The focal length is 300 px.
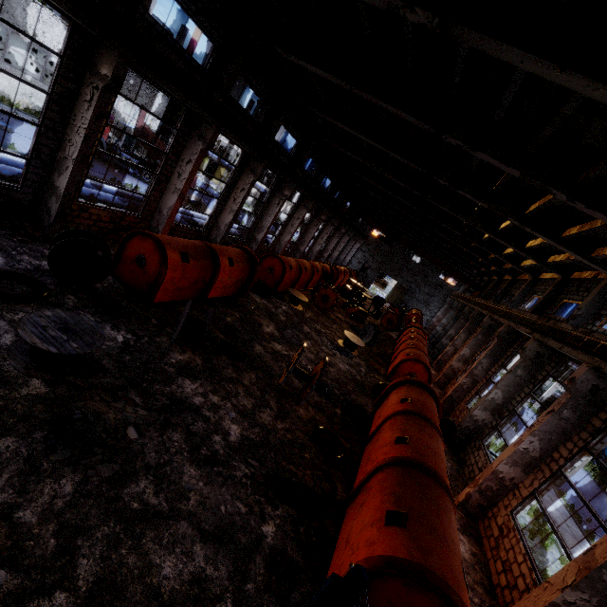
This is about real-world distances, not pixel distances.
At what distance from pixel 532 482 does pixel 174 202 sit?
17254 millimetres

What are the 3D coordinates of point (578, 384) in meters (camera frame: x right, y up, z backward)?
(8.38, -2.48, -9.27)

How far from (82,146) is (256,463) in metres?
10.8

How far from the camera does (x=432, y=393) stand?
42.0 feet

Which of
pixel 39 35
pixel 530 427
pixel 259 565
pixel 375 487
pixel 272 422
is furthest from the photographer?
pixel 39 35

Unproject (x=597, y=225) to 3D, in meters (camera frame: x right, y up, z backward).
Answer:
(9.92, 2.64, -10.23)

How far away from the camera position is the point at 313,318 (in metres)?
20.6

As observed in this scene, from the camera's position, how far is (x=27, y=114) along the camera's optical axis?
2550cm

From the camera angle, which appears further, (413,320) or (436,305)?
(436,305)

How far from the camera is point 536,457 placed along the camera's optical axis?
9789mm

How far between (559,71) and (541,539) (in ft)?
56.2

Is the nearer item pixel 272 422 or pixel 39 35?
pixel 272 422

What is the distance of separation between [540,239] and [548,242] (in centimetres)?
252

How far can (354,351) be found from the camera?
62.7 ft

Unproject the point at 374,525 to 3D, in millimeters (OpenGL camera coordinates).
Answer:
(1350, -4251, -5801)

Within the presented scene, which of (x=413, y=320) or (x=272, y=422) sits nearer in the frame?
(x=272, y=422)

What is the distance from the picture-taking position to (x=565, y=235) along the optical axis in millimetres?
12359

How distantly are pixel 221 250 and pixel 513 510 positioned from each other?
559 inches

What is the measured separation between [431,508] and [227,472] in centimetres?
436

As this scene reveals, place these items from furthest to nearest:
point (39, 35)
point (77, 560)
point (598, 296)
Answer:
point (39, 35) → point (598, 296) → point (77, 560)

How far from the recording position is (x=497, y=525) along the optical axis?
966 centimetres

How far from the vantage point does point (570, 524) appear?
16.3 metres

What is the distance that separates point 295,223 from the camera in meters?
26.3
